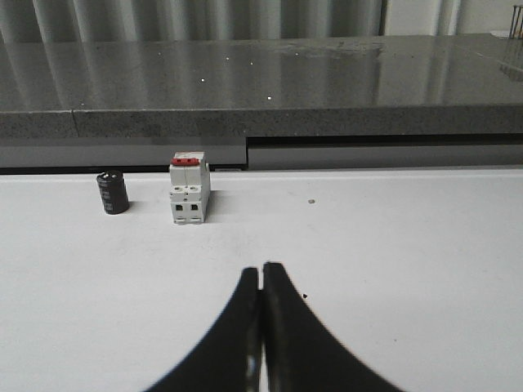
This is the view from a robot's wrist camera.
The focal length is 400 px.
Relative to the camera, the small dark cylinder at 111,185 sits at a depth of 19 in.
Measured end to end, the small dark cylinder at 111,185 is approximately 2 in.
